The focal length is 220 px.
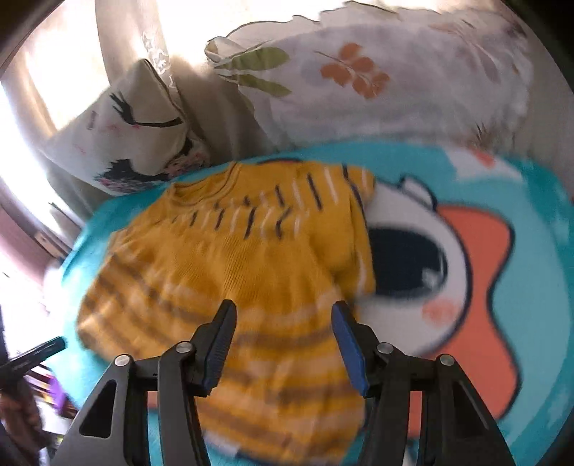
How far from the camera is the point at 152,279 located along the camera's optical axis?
227 mm

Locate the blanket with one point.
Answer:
(538, 215)

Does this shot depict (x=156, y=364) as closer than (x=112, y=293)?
Yes

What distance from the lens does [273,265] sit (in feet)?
0.65

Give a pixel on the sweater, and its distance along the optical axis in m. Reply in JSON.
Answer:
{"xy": [233, 251], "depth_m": 0.216}

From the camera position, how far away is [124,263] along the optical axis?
0.25m

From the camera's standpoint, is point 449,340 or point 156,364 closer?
point 156,364

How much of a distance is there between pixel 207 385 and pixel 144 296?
0.20 meters

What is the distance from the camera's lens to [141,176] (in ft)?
1.15

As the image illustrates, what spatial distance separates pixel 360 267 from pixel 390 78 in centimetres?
22.4

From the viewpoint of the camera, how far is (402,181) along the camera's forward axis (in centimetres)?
24.1

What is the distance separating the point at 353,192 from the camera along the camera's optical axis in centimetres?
21.6

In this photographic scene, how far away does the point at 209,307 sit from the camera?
190 millimetres

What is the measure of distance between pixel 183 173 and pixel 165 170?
37 mm

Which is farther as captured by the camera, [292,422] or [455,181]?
[455,181]

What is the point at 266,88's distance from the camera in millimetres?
239

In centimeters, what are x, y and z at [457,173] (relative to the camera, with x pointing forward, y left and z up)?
(22.8, -24.2, 10.1)

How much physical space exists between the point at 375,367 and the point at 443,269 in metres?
0.16

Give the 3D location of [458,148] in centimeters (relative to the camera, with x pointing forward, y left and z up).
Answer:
(23.7, -26.7, 14.9)
